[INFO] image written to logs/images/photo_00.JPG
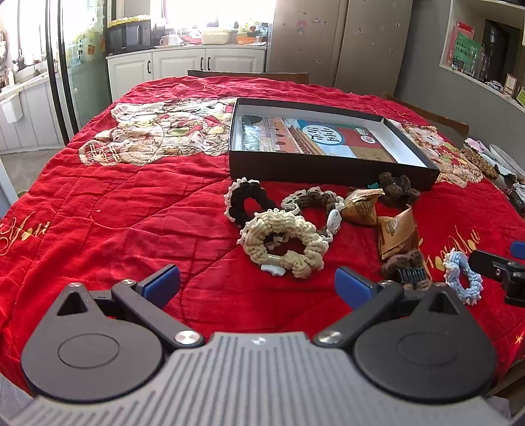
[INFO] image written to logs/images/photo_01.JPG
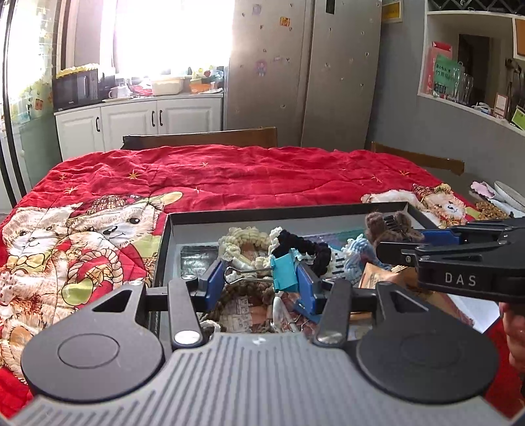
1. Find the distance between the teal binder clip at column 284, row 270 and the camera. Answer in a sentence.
The teal binder clip at column 284, row 270 lies at roughly 5.9 inches from the camera.
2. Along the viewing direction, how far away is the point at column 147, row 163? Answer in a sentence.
Looking through the camera, the point at column 147, row 163 is about 17.5 inches away.
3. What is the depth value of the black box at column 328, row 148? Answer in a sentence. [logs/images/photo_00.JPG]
The camera sees the black box at column 328, row 148 at a depth of 14.8 inches.
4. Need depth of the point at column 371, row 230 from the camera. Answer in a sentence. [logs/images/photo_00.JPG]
The point at column 371, row 230 appears at a camera distance of 9.7 inches.
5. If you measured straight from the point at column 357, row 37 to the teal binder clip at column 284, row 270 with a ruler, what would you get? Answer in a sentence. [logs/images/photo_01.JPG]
From the point at column 357, row 37 to the teal binder clip at column 284, row 270 it is 60.3 inches.
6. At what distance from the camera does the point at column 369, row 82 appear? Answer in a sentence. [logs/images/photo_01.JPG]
Along the camera's viewing axis, the point at column 369, row 82 is 50.0 inches out.
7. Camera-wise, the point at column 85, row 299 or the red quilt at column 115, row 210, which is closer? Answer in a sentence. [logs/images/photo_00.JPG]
Between the point at column 85, row 299 and the red quilt at column 115, row 210, the one closer to the camera is the point at column 85, row 299.
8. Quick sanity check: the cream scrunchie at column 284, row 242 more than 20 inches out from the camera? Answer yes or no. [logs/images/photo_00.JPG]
No.
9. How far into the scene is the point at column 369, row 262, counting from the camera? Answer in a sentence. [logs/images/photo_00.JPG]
The point at column 369, row 262 appears at a camera distance of 8.5 inches.
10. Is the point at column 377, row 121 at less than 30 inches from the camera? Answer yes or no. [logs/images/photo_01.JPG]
No.
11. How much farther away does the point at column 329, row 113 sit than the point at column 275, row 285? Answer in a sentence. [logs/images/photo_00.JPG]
The extra depth of the point at column 329, row 113 over the point at column 275, row 285 is 10.2 inches.
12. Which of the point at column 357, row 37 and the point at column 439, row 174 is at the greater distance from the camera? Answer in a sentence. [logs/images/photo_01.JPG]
Between the point at column 357, row 37 and the point at column 439, row 174, the one lying at greater depth is the point at column 357, row 37.
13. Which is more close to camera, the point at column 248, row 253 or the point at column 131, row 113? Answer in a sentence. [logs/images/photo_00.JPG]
Depth-wise, of the point at column 248, row 253 and the point at column 131, row 113, the nearer is the point at column 248, row 253.
